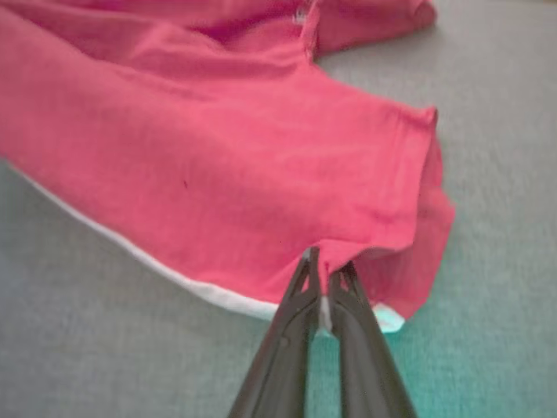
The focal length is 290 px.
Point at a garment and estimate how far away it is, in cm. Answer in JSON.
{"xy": [210, 163], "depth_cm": 13.6}
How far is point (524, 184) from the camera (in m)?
0.162
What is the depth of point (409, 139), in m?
0.160
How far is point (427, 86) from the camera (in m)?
0.206
